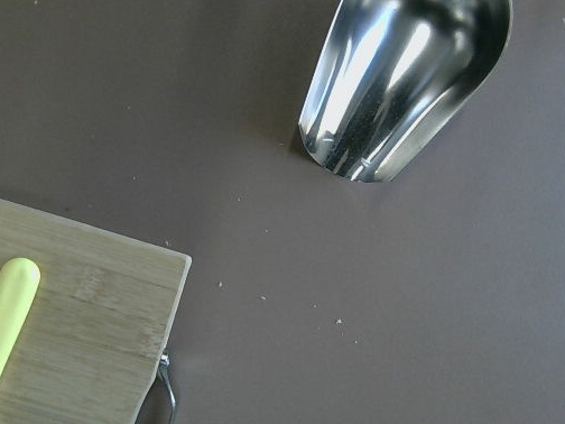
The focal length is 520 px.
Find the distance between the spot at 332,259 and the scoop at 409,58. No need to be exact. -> approximately 13 centimeters
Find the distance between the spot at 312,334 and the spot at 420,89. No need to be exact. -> approximately 17 centimeters
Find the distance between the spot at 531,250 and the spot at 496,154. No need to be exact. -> approximately 7 centimeters
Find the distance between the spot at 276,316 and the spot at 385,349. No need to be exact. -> approximately 8 centimeters
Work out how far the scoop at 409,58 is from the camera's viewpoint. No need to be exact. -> approximately 31 centimeters
